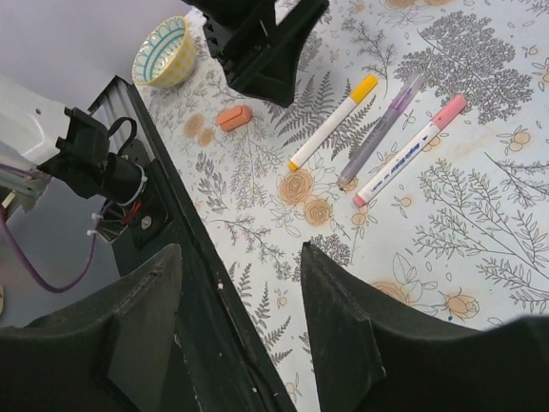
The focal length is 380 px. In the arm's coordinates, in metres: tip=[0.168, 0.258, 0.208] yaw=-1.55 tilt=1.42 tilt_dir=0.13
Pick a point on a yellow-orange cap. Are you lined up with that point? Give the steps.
Yellow-orange cap: pixel (365, 86)
Where the gripper would land, going straight down: (387, 328)
Gap right in the picture ≈ 0.025 m (as if seen from straight overhead; perspective puts the point's pixel left of the landing spot)
Gap up in the picture ≈ 0.228 m
Picture right, in the arm's axes = (cos(yaw), sin(yaw)) = (cos(-1.55), sin(-1.55)) = (0.021, -1.000)
Picture up, in the arm's axes = (-sin(yaw), cos(yaw)) = (1.000, 0.021)
Move = gap right * picture right + gap up * picture up = 0.025 * (0.021, -1.000) + 0.228 * (1.000, 0.021) = (0.229, -0.020) m
New position = tip + move = (0.168, 0.258) + (0.229, -0.020) = (0.397, 0.238) m
Length of the move = sqrt(0.229^2 + (-0.020)^2) = 0.230 m
Lined up (within 0.02 m)? 0.230 >= 0.02, so no
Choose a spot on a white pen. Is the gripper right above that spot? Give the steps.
White pen: pixel (457, 104)
Where the gripper would land, going straight down: (387, 328)
Gap right in the picture ≈ 0.092 m
Gap up in the picture ≈ 0.166 m
Picture right, in the arm's axes = (cos(yaw), sin(yaw)) = (cos(-1.55), sin(-1.55)) = (0.021, -1.000)
Picture up, in the arm's axes = (-sin(yaw), cos(yaw)) = (1.000, 0.021)
Move = gap right * picture right + gap up * picture up = 0.092 * (0.021, -1.000) + 0.166 * (1.000, 0.021) = (0.168, -0.089) m
New position = tip + move = (0.168, 0.258) + (0.168, -0.089) = (0.336, 0.169) m
Length of the move = sqrt(0.168^2 + (-0.089)^2) = 0.190 m
Lined up (within 0.02 m)? 0.190 >= 0.02, so no
